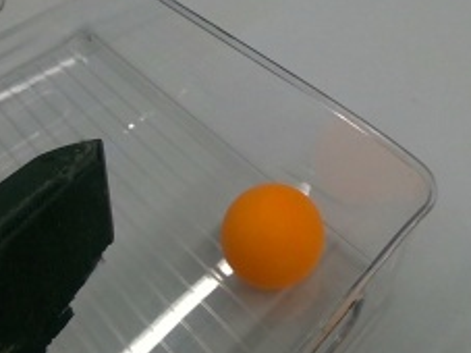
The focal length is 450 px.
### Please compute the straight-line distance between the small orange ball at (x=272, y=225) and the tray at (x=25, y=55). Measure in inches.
Approximately 8.4 in.

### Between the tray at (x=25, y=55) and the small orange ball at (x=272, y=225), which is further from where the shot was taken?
The tray.

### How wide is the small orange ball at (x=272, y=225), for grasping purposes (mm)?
Approximately 38 mm.

